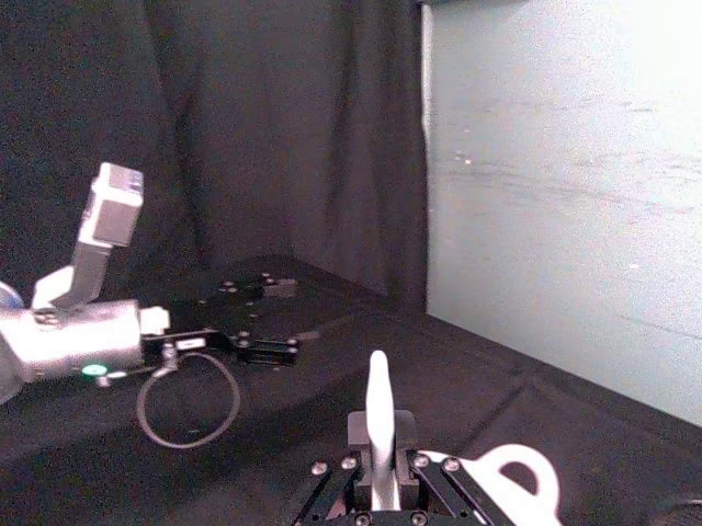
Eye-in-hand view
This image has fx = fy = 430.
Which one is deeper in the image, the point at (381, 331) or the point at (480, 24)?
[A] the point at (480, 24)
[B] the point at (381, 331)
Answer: A
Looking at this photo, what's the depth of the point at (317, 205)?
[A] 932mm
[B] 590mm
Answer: A
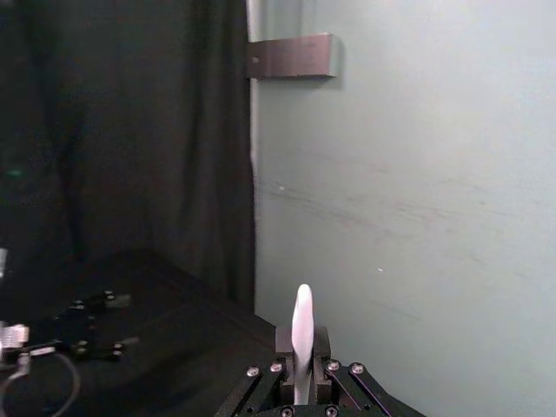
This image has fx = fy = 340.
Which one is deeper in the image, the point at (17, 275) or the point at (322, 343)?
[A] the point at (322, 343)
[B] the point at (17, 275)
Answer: B
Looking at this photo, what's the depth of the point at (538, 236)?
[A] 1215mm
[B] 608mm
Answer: B
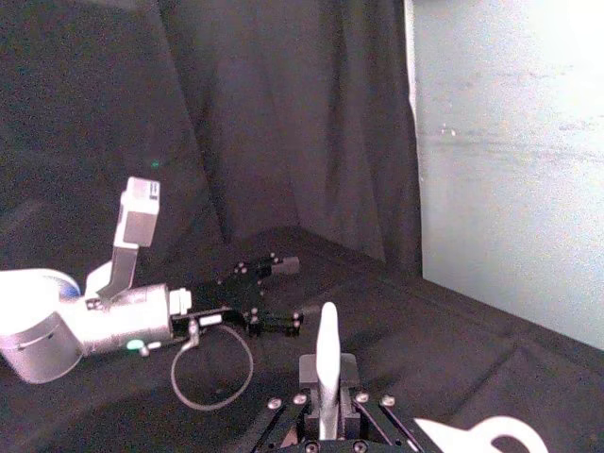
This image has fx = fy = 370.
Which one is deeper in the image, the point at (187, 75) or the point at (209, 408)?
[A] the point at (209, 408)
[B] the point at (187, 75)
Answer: B
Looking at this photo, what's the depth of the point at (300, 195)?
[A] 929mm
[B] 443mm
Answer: A
